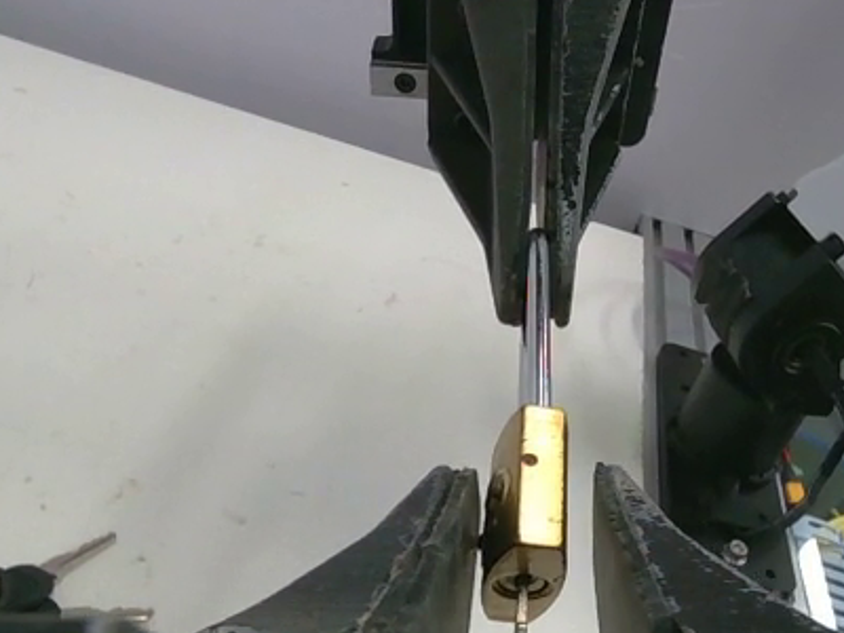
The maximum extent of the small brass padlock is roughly 2.9 cm.
